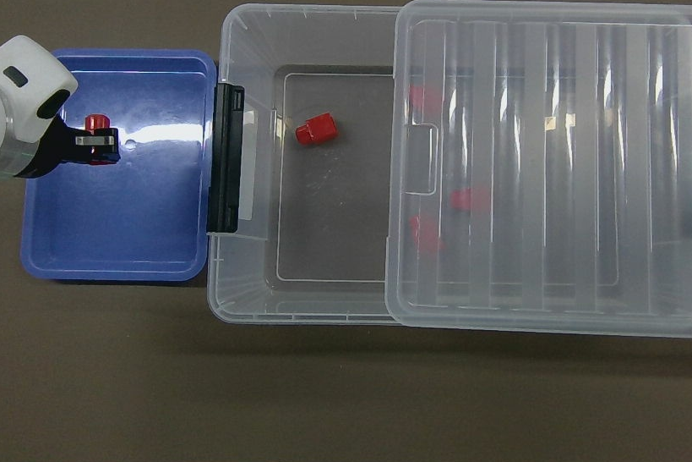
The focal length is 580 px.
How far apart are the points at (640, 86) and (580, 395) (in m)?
0.44
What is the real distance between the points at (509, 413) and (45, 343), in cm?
66.8
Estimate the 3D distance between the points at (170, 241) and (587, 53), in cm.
62.7
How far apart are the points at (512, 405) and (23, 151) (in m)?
0.67
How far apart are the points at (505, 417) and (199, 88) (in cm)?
64.8
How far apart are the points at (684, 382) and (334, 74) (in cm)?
67.4
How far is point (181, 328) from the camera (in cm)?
83.5
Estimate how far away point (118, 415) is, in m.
0.81
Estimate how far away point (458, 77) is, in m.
0.83
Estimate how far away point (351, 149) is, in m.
0.86
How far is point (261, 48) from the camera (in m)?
0.85
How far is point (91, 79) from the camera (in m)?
0.87
